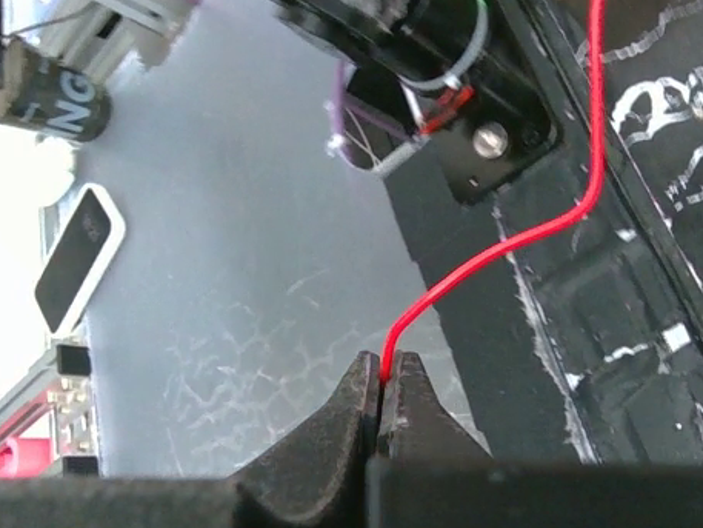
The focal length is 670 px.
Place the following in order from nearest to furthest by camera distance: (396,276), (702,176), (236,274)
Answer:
(702,176) < (396,276) < (236,274)

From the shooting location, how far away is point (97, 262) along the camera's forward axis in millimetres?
651

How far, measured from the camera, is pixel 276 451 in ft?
0.295

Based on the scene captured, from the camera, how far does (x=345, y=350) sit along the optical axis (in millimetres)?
417

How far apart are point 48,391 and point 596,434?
1.823 feet

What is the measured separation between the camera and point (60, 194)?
29.78 inches

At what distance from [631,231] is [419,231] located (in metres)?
0.129

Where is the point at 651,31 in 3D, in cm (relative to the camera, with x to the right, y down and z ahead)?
(14.6, -11.3, 31.3)

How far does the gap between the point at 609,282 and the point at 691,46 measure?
0.379 feet

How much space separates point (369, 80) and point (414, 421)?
37.7 centimetres

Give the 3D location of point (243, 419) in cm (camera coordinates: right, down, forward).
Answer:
(-7.4, 10.9, 47.4)

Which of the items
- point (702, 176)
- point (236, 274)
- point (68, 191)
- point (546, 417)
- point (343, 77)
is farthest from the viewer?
point (68, 191)

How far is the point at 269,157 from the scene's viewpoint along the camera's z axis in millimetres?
513

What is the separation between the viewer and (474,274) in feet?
1.174

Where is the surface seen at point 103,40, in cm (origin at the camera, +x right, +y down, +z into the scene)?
(-27.2, -24.7, 77.8)

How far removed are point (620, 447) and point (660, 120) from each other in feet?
0.498

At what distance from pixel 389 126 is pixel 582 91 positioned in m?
0.131

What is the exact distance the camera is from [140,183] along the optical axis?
2.120 feet

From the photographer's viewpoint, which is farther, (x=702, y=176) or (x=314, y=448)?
(x=702, y=176)

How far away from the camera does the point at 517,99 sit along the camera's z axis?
0.358 m

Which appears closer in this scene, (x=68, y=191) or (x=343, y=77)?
(x=343, y=77)

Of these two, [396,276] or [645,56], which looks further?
[396,276]

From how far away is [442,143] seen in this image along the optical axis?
0.392 m
